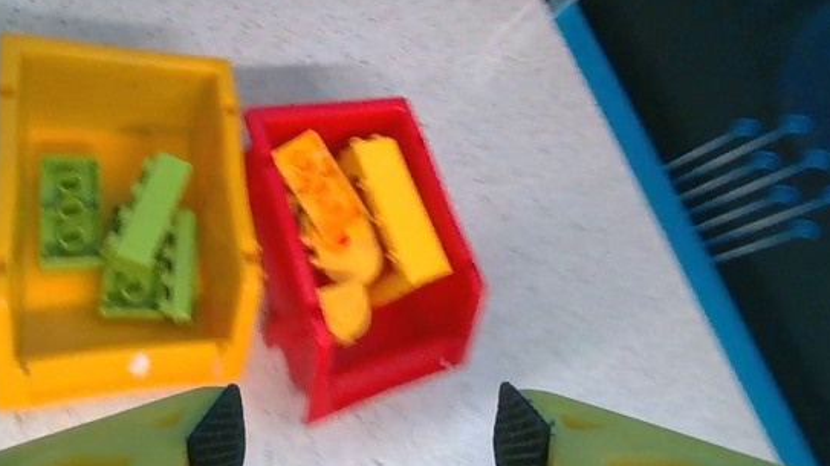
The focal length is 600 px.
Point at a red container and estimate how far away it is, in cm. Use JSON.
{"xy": [415, 346], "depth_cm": 37.3}
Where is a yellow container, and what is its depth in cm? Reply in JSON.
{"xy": [115, 106], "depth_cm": 35.4}
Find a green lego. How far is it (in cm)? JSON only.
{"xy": [136, 236], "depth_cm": 30.6}
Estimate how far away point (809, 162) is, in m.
0.546
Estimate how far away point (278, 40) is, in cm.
47.6
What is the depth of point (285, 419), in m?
0.359
